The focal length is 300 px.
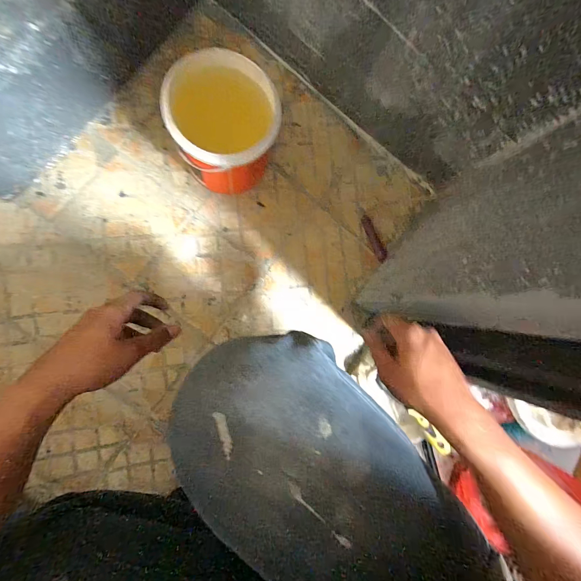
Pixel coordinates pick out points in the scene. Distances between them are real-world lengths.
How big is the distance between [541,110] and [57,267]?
0.907 meters

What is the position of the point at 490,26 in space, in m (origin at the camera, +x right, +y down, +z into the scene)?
(0.280, -0.370, 0.429)

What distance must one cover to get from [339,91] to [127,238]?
1.881 ft

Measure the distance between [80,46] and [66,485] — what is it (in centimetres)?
79.2

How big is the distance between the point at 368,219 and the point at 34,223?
0.712 m

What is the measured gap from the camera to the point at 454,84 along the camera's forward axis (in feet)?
1.693

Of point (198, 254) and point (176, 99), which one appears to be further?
point (198, 254)

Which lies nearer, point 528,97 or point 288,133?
point 528,97

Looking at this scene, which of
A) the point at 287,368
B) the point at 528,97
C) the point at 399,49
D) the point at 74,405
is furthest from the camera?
the point at 74,405

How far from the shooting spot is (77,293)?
0.626 meters

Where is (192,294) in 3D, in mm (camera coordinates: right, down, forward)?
(-213, 8, 658)

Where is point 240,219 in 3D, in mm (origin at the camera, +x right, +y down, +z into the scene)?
(-112, -159, 685)

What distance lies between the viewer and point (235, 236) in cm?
68.2

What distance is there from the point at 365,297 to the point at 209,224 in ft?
1.249

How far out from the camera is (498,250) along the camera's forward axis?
0.379 metres

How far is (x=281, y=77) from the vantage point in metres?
0.708

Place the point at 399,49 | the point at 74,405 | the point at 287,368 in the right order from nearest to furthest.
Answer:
the point at 287,368, the point at 399,49, the point at 74,405

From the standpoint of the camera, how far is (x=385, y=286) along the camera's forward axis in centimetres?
61.8

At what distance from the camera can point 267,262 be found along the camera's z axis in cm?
69.2

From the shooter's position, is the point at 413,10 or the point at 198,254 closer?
the point at 413,10

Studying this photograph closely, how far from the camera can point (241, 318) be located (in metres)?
0.677

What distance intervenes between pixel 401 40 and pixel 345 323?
54.0 centimetres

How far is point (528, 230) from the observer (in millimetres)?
360
